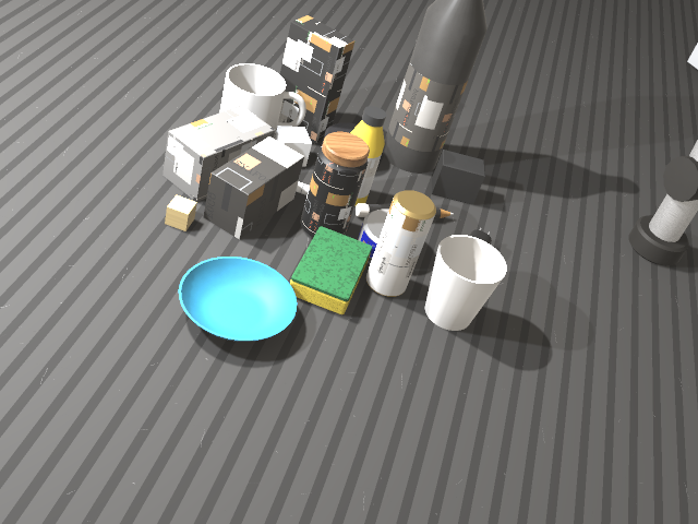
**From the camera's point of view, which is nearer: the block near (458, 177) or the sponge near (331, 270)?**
The sponge.

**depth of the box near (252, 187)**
104.3 cm.

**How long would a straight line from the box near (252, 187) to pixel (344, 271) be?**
15.2 cm.

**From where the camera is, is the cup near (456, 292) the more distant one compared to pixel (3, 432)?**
Yes.

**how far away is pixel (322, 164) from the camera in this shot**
104.4 cm.

